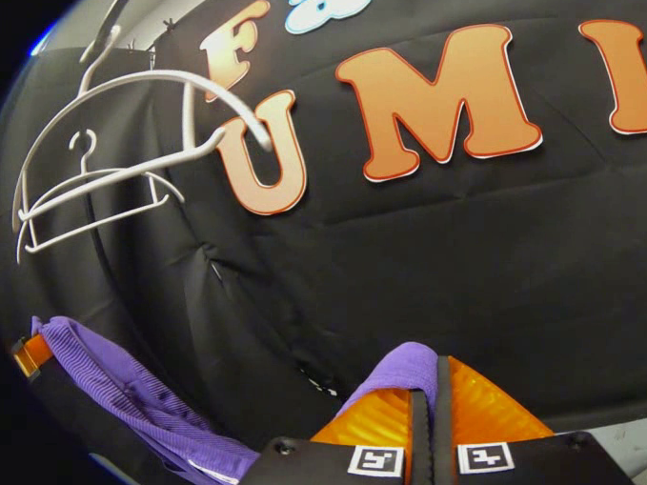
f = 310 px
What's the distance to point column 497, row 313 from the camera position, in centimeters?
From the lens, point column 497, row 313 is about 61.7 cm away.
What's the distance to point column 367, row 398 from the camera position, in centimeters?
From the lens, point column 367, row 398 is about 10.4 cm away.
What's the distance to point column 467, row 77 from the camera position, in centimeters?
From the lens, point column 467, row 77 is about 46.0 cm away.
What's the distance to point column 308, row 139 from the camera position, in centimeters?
From the lens, point column 308, row 139 is about 67.0 cm away.
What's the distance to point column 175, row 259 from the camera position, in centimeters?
From the lens, point column 175, row 259 is about 91.1 cm away.
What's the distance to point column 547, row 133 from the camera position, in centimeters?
From the lens, point column 547, row 133 is about 42.6 cm away.
